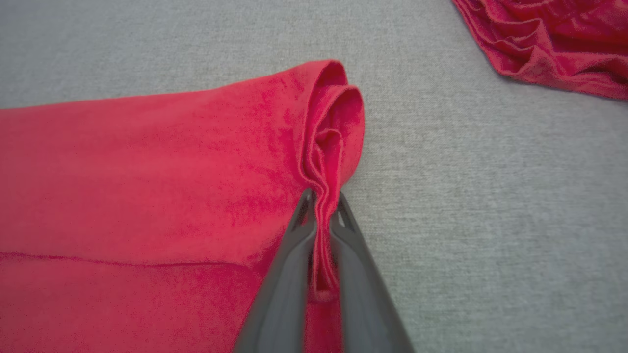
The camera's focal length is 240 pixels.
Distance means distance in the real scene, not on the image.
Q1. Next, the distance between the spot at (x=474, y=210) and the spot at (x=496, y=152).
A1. Roughly 3.6cm

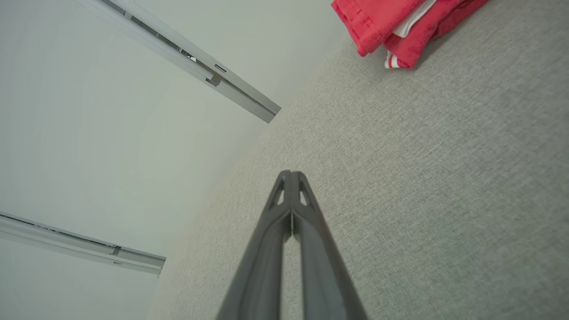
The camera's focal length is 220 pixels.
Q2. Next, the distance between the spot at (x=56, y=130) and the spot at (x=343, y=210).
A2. Roughly 95.0cm

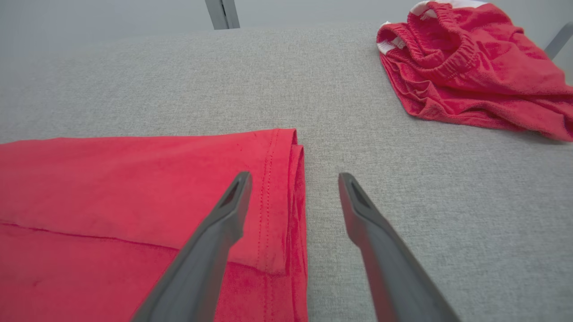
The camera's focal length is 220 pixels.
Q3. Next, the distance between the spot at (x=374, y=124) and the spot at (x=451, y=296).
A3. Roughly 13.5cm

